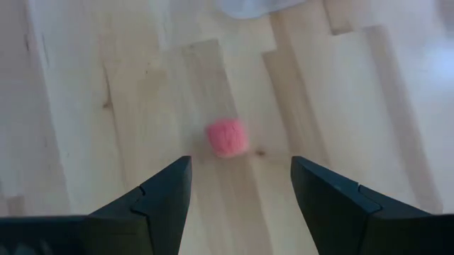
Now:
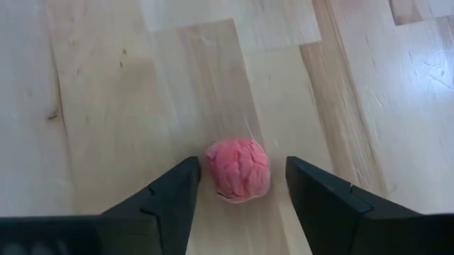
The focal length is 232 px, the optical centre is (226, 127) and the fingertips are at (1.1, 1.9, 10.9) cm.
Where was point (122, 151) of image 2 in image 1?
[148, 129]
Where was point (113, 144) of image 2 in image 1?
[143, 124]
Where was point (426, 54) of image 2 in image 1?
[355, 55]
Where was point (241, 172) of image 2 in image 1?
[226, 137]
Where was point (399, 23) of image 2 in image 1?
[334, 33]
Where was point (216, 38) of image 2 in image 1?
[206, 52]
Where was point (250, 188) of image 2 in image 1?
[232, 146]
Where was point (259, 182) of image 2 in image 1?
[237, 142]
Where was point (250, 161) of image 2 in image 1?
[232, 130]
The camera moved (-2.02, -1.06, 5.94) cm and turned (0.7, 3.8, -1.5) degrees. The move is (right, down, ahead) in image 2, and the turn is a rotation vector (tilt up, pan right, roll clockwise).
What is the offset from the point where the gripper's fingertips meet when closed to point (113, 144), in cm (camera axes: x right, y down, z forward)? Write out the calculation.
In image 1: (143, 124)
Lens distortion: small
With the camera's turn undone = (143, 124) rotated by (-0.7, -3.8, 1.5) degrees = (125, 124)
Parallax in y = 124 - 144 = -20 px
Pixels from centre = 124 - 127 = -3 px
Depth = (focal length * move down - pixels from centre * move ahead) / parallax = (232 * (-1.06) - (-3) * 5.94) / (-20) = (-245.92 - (-17.82)) / (-20) = -228.1 / (-20) = 11.4 cm
Right of the camera = (x - centre x) * depth / focal length = (113 - 226) * 11.4 / 232 = -5.6 cm
Down from the camera = (y - centre y) * depth / focal length = (144 - 127) * 11.4 / 232 = 0.8 cm
From the fingertips = (right, down, depth) - fingertips = (-5.6, 0.8, 11.4) - (1.1, 1.9, 10.9) = (-6.7, -1.1, 0.5) cm
Between the fingers? no
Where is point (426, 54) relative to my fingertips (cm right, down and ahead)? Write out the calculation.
In image 1: (355, 55)
Lens distortion: small
With the camera's turn undone = (355, 55) rotated by (-0.7, -3.8, 1.5) degrees = (337, 64)
Parallax in x = 337 - 426 = -89 px
Pixels from centre = 337 - 226 = 111 px
Depth = (focal length * move right - pixels from centre * move ahead) / parallax = (232 * (-2.02) - 111 * 5.94) / (-89) = (-468.64 - 659.34) / (-89) = -1127.98 / (-89) = 12.7 cm
Right of the camera ~ 11.1 cm
Down from the camera ~ -4.1 cm
From the fingertips = (right, down, depth) - fingertips = (11.1, -4.1, 12.7) - (1.1, 1.9, 10.9) = (10.0, -6.0, 1.8) cm
Between the fingers? no
